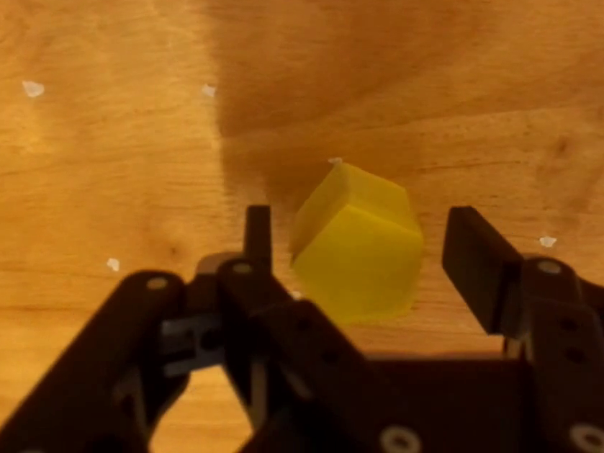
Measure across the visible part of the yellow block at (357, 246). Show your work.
True span ≈ 4.1 cm
Edges: (291, 231), (422, 262)
Span in pixels = √((422 - 291)² + (262 - 231)²) = 135 px
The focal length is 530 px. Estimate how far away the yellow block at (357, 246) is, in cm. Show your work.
Depth = focal length × true span / span in pixels = 530 × 4.1 / 135 = 16.1 cm
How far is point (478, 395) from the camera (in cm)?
8.6
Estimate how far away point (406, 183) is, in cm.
18.3
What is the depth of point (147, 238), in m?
0.201
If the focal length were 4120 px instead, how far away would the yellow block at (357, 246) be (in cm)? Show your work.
Depth = focal length × true span / span in pixels = 4120 × 4.1 / 135 = 125.1 cm
